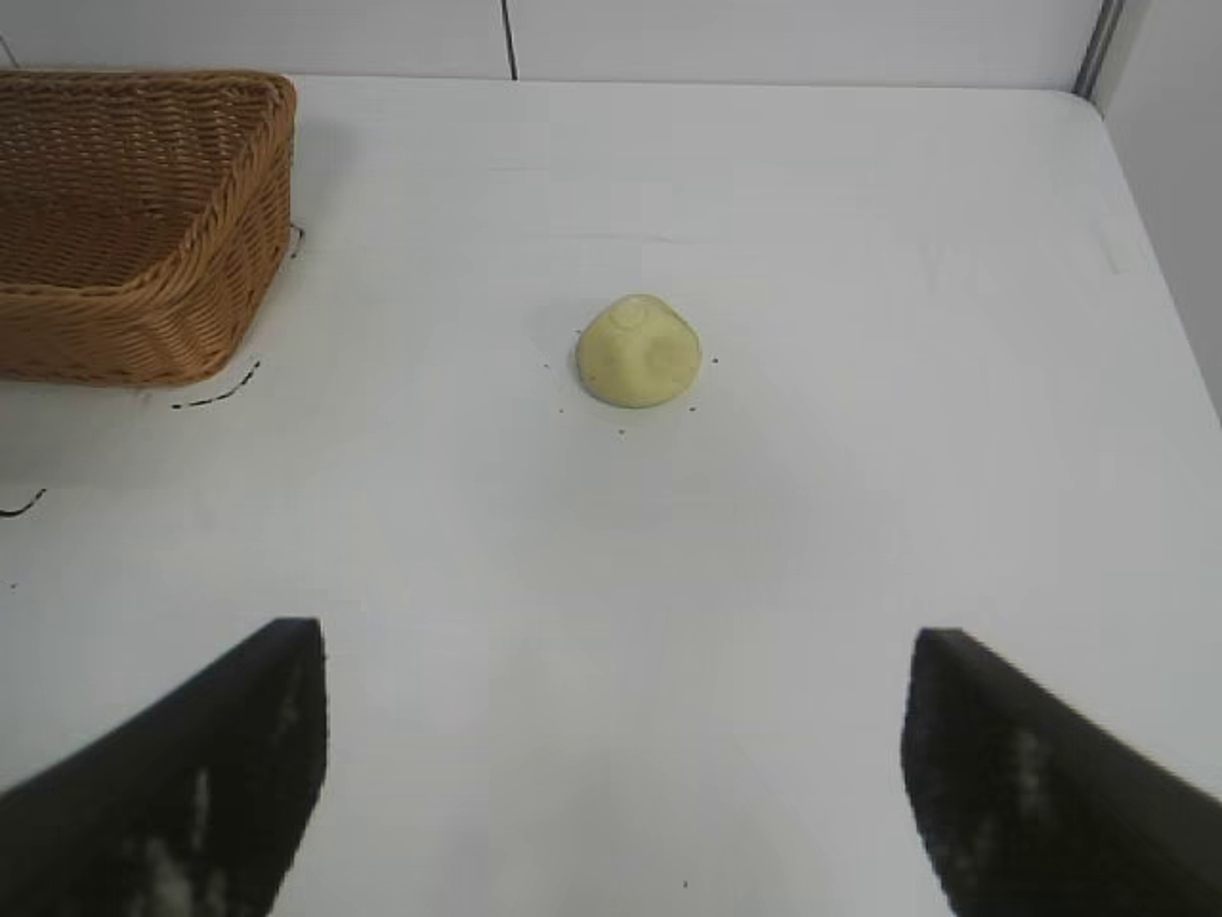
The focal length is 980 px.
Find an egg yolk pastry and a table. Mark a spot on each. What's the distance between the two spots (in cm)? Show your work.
Egg yolk pastry: at (640, 350), depth ≈ 46.8 cm
Table: at (860, 285), depth ≈ 54.6 cm
Offset across the image ≈ 13.1 cm
Depth offset = 54.6 - 46.8 = 7.8 cm
Distance = √(offset across the image² + depth offset²) = √(13.1² + 7.8²) = 15.2 cm
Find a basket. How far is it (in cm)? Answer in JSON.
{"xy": [134, 220], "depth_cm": 58.7}
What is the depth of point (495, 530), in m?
0.438
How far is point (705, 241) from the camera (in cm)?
57.4
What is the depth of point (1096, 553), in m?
0.426
